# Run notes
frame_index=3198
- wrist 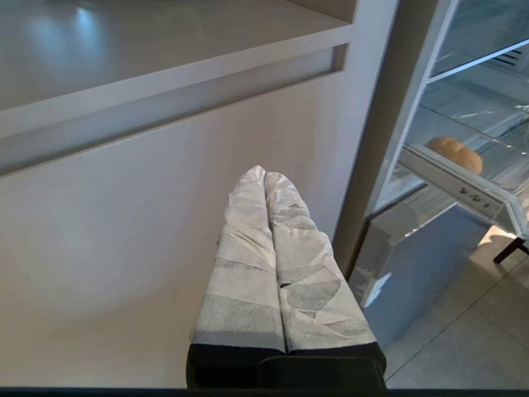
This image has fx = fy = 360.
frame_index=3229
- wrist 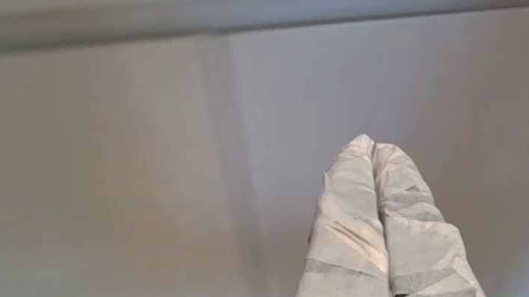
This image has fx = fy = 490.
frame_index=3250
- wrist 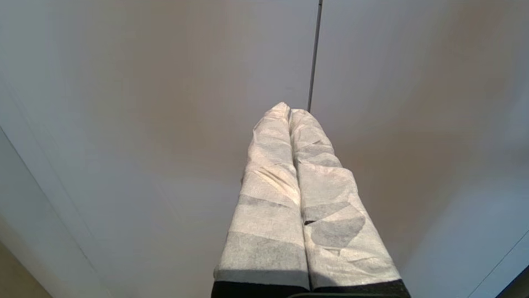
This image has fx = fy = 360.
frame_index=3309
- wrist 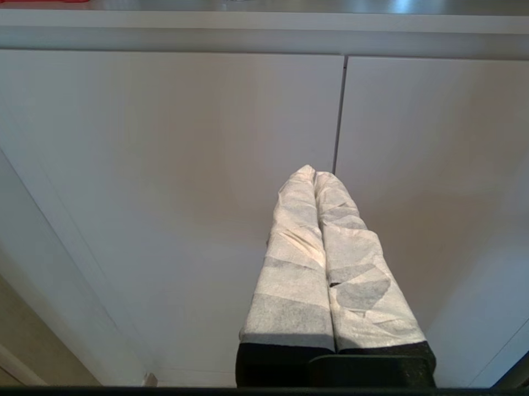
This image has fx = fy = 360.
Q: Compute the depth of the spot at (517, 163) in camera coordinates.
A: 19.6 in
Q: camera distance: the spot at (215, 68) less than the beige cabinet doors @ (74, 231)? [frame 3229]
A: yes
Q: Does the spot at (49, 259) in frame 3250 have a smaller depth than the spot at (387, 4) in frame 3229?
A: no
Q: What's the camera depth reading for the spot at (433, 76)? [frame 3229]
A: 19.9 in
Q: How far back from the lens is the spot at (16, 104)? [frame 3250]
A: 21.2 in
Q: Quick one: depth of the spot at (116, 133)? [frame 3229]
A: 21.0 in
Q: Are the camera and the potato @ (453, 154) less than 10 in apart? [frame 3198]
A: no
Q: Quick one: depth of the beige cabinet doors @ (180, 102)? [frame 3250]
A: 21.1 in
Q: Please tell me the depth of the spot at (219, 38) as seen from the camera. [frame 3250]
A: 18.3 in
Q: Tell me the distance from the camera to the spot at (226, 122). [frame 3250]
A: 22.2 in
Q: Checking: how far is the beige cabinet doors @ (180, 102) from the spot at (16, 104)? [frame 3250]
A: 9.8 in
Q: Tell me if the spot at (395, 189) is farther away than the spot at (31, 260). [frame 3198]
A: yes
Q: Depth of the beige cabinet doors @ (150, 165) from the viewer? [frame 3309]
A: 21.7 in
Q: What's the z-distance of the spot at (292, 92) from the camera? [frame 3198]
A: 15.2 in
